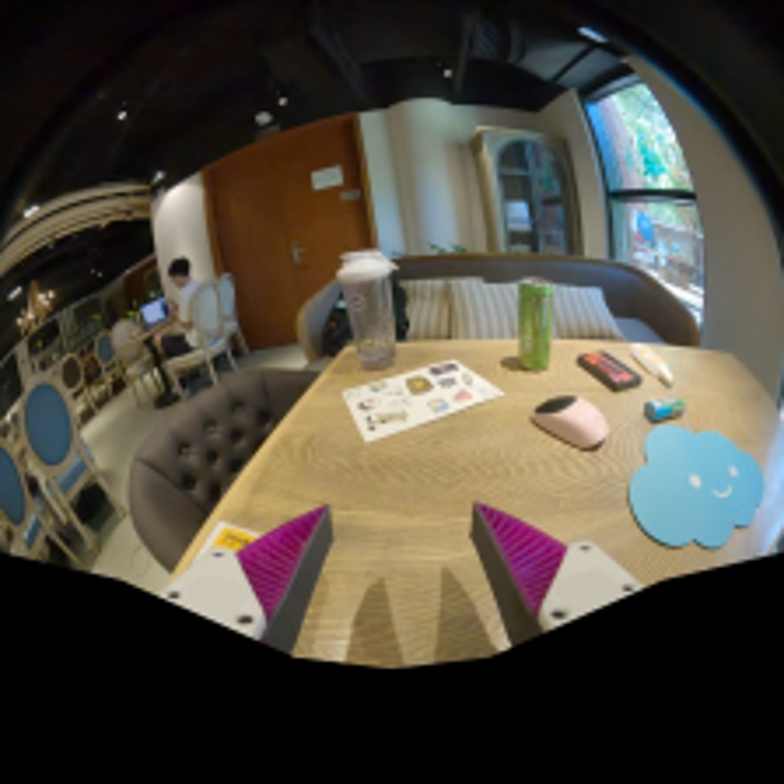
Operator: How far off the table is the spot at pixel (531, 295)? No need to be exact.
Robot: Its height is 5 inches.
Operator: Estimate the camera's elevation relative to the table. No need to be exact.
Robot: The camera is at 9 inches.
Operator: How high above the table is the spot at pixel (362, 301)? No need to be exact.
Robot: Its height is 5 inches.
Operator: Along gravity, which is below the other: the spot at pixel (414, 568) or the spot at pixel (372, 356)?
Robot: The spot at pixel (414, 568) is lower.
